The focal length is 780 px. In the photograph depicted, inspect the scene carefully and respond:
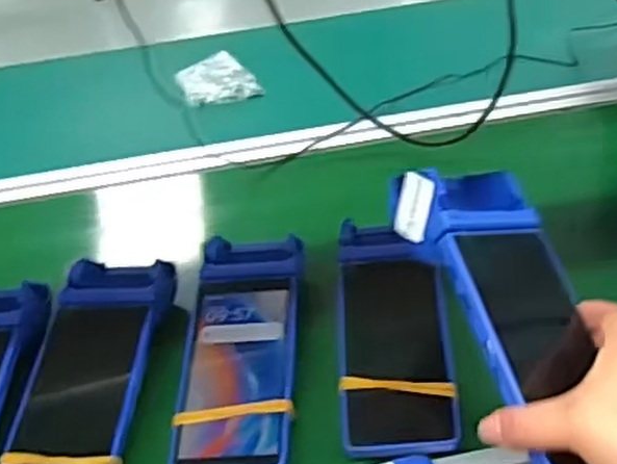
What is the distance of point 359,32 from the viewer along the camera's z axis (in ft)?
4.133

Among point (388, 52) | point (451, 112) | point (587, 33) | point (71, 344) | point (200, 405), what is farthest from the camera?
point (388, 52)

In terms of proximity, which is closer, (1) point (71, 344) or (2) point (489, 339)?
(2) point (489, 339)

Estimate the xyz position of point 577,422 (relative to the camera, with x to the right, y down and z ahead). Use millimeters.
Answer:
(131, 93, 376)

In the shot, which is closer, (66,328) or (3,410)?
(3,410)

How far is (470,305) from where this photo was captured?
0.439m

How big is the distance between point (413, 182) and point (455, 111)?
1.109ft

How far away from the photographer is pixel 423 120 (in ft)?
2.666

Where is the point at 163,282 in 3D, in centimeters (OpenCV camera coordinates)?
(-12.0, 4.2, 66.5)

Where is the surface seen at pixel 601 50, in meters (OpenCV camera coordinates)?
(0.351, -0.217, 0.912)

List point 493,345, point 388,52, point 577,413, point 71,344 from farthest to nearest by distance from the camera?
point 388,52 > point 71,344 > point 493,345 > point 577,413

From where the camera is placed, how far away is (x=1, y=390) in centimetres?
59.6

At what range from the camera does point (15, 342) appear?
621 millimetres

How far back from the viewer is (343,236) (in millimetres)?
666

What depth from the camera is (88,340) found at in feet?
3.373

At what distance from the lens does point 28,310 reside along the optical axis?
637 millimetres

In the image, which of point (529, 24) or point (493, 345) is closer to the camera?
point (493, 345)

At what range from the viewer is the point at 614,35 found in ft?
2.961

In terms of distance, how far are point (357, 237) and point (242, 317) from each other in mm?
131

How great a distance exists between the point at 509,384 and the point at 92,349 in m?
0.729

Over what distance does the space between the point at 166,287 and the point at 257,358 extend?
0.403ft

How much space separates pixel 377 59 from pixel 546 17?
0.373 meters

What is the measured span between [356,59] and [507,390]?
0.919 m
